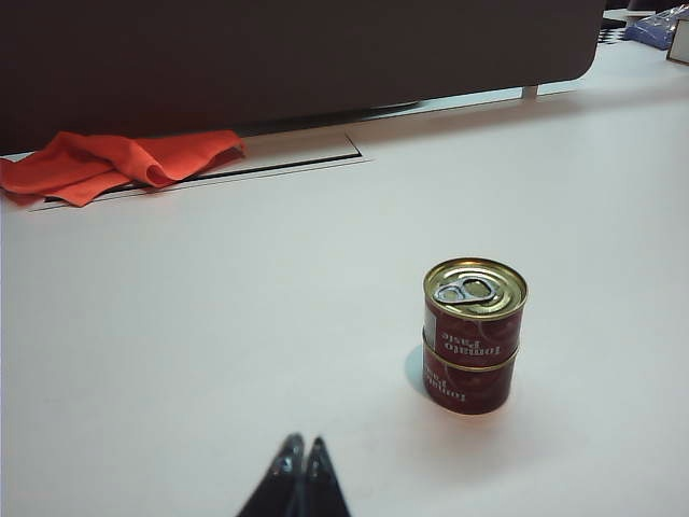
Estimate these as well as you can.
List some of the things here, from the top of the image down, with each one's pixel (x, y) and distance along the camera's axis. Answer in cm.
- blue plastic bag: [658, 30], 105.3 cm
- black monitor: [131, 68], 61.7 cm
- red cloth: [73, 168], 61.5 cm
- tomato paste can: [474, 307], 24.9 cm

